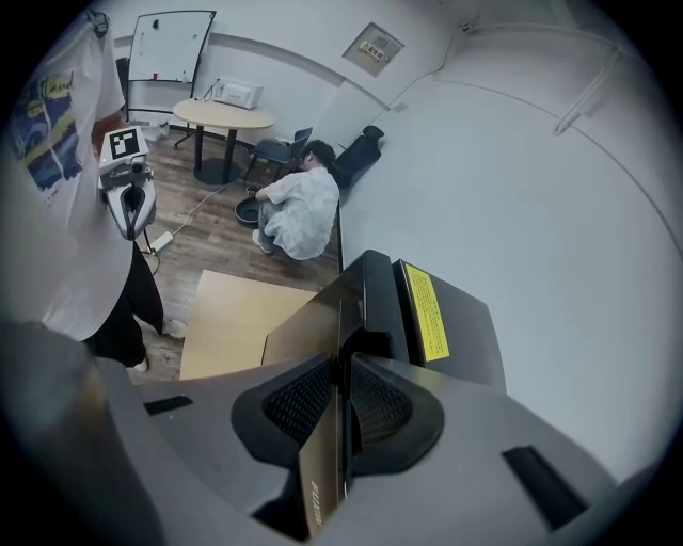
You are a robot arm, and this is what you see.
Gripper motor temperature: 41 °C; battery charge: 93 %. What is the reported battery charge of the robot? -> The reported battery charge is 93 %.
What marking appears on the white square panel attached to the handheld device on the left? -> A black-and-white square fiducial marker.
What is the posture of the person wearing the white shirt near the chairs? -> The person is crouching close to the floor.
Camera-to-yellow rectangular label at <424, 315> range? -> 120 mm.
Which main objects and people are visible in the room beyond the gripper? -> The room contains two people, a whiteboard, a round table with a white box-shaped object on it, chairs, a second gripper device and a light wooden surface.
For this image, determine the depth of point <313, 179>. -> It's roughly 984 mm from the lens.
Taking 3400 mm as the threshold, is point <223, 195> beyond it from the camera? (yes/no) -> no
